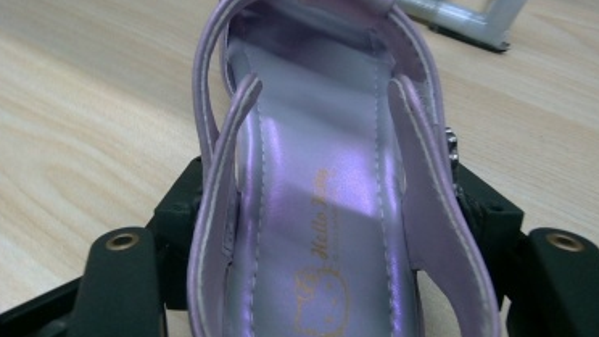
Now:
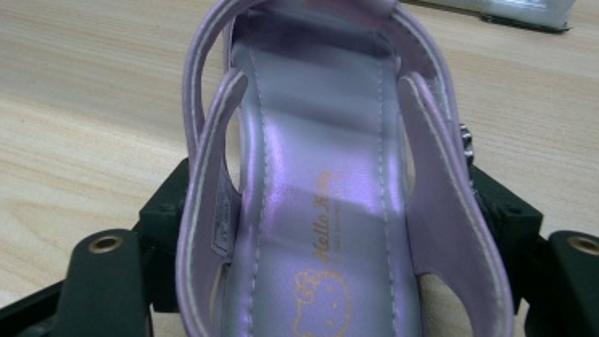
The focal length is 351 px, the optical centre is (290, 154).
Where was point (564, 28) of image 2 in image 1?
[503, 48]
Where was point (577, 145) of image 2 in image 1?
[472, 153]
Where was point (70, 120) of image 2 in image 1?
[29, 54]
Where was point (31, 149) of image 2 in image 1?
out of view
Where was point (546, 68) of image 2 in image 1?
[473, 81]
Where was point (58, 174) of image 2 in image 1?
[4, 96]
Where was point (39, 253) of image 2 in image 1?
out of view
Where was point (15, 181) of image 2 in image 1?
out of view
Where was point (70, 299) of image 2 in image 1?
on the gripper
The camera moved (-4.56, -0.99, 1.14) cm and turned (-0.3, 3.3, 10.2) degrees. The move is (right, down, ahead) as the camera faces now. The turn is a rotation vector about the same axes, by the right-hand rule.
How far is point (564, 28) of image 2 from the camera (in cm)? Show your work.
In image 1: (503, 48)
Lens distortion: small
Without the rotation = (503, 48) rotated by (0.3, -3.3, -10.2) degrees = (455, 16)
Parallax in x = 455 - 564 = -109 px
Pixels from centre = 455 - 290 = 165 px
Depth = (focal length · move right - pixels from centre · move ahead) / parallax = (351 · (-4.56) - 165 · 1.14) / (-109) = (-1600.56 - 188.1) / (-109) = -1788.66 / (-109) = 16.4 cm
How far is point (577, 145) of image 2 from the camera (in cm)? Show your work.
In image 1: (472, 153)
Lens distortion: small
Without the rotation = (472, 153) rotated by (0.3, -3.3, -10.2) degrees = (444, 122)
Parallax in x = 444 - 577 = -133 px
Pixels from centre = 444 - 290 = 154 px
Depth = (focal length · move right - pixels from centre · move ahead) / parallax = (351 · (-4.56) - 154 · 1.14) / (-133) = (-1600.56 - 175.56) / (-133) = -1776.12 / (-133) = 13.4 cm
